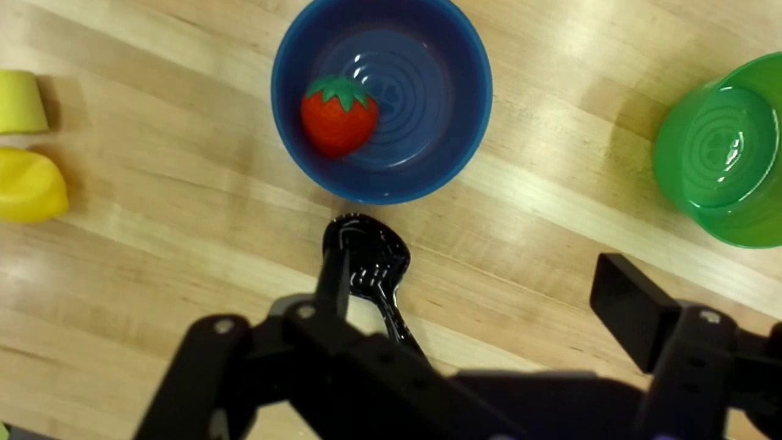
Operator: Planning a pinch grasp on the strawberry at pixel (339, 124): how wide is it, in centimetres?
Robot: ~4.4 centimetres.
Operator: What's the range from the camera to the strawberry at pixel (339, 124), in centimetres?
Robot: ~25.8 centimetres.
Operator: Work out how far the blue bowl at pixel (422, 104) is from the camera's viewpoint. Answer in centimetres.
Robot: ~28.6 centimetres.
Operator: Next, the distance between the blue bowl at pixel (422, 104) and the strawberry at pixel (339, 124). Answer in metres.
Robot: ~0.060 metres.
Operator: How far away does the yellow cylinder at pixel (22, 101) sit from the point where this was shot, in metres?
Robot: ~0.277 metres.
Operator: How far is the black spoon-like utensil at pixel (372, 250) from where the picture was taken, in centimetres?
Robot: ~30.3 centimetres.
